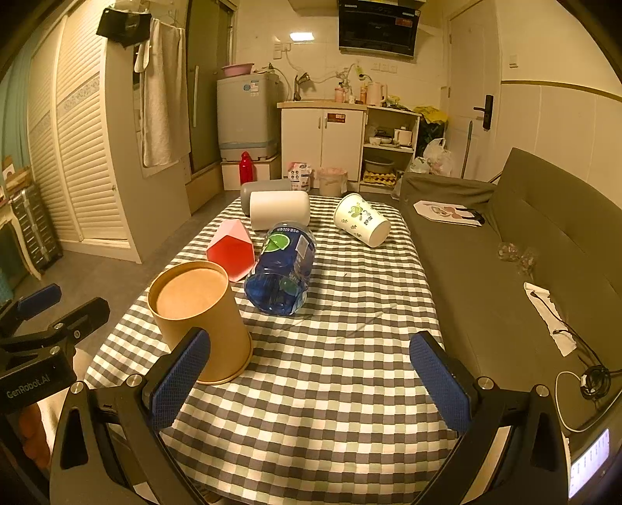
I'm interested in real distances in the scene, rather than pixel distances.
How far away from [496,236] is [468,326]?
26.35 inches

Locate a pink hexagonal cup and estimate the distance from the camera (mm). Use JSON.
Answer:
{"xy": [230, 249], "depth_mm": 291}

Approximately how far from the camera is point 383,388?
0.626ft

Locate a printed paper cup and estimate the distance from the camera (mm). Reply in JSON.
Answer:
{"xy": [362, 220], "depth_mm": 373}

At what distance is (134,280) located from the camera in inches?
40.36

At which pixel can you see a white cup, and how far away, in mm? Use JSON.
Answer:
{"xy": [279, 209], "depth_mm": 393}

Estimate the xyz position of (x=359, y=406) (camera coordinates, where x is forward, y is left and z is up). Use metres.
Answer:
(0.177, -0.042, -0.126)

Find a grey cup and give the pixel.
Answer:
[248,194]

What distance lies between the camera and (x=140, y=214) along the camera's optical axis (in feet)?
3.578

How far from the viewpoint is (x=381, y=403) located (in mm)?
178

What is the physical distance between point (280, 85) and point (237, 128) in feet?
2.220

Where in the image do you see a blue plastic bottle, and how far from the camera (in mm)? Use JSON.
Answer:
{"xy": [283, 267], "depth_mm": 239}

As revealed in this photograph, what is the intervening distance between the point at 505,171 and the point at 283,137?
5.610 feet

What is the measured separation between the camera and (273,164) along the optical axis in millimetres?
1997

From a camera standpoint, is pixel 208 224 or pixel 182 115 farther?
pixel 182 115

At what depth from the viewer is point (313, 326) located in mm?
254

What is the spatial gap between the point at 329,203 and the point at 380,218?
19.7 cm

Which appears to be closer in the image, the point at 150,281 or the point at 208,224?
the point at 208,224

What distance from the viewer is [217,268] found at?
0.200 meters

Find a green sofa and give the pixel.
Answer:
[524, 249]

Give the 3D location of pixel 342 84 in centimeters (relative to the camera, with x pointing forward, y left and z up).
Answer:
(184.1, -29.8, 168.8)

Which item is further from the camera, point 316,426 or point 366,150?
point 366,150

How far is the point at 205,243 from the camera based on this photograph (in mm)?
388
